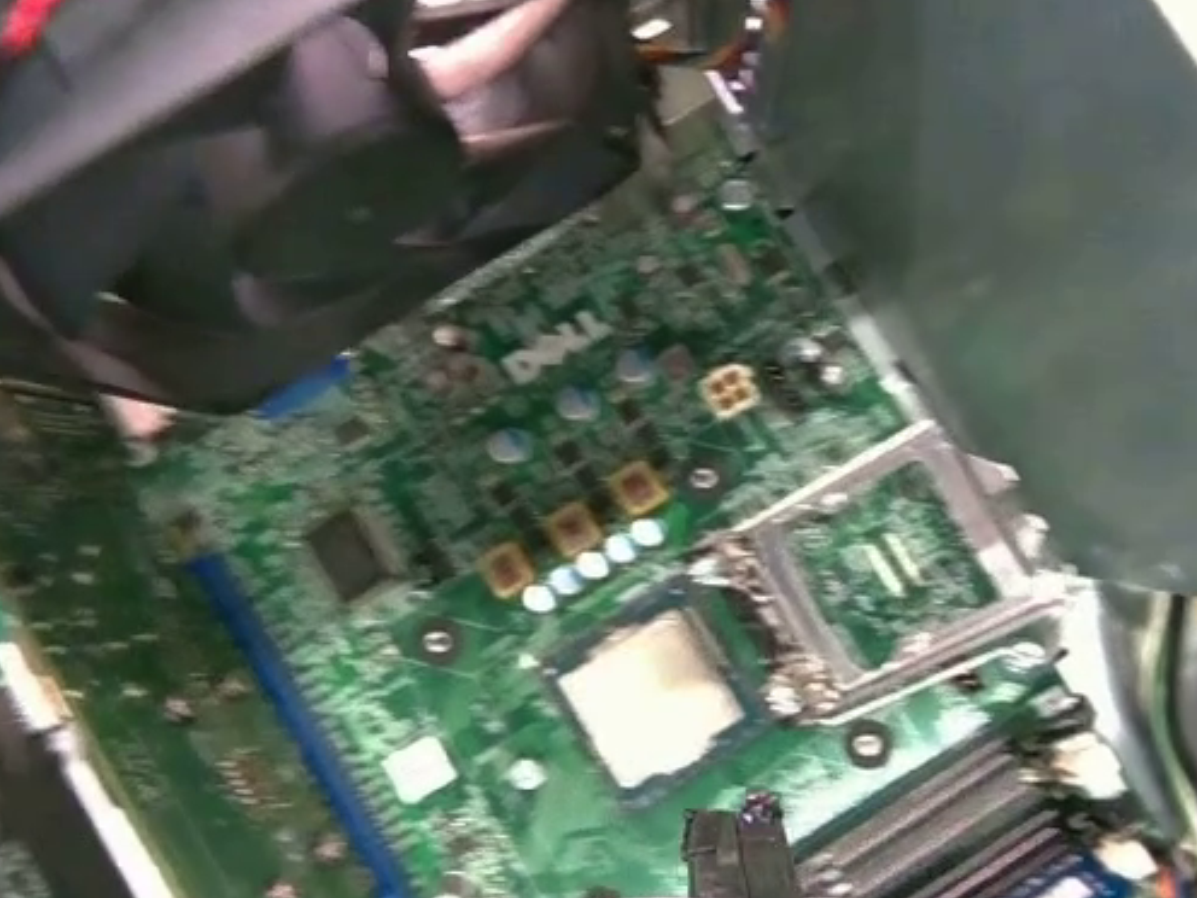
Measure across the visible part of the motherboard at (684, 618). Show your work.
Actual size ≈ 18.5 cm
Edges: (119, 808), (1002, 512)
Apparent size = √((1002 - 119)² + (808 - 512)²) = 931 px
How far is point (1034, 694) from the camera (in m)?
0.230
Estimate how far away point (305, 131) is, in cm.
12.1
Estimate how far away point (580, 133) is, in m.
0.166
